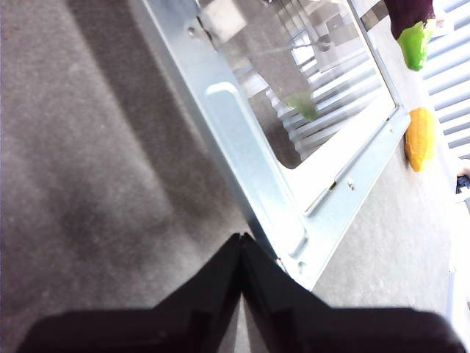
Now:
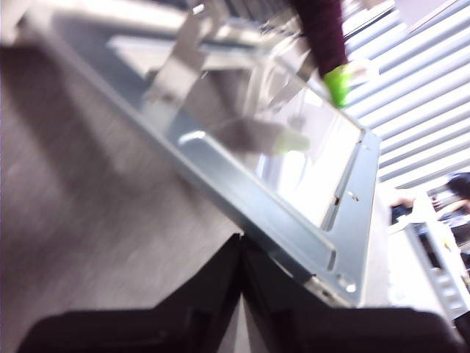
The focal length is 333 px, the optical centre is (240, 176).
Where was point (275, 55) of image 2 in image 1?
out of view
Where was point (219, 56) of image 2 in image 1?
out of view
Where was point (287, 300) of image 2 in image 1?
on the gripper
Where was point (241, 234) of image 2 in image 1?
on the gripper
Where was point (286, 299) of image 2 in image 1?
on the gripper
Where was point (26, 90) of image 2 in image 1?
out of view
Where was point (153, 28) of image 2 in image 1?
out of view
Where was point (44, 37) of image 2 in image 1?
out of view
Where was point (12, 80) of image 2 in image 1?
out of view
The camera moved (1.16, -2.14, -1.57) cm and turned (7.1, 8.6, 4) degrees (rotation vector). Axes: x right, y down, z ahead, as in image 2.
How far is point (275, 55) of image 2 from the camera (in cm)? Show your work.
Match in image 1: out of view, so can't triangulate
Estimated depth ≈ 37.7 cm
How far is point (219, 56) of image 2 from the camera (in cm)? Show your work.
Match in image 1: out of view, so can't triangulate
Estimated depth ≈ 30.5 cm
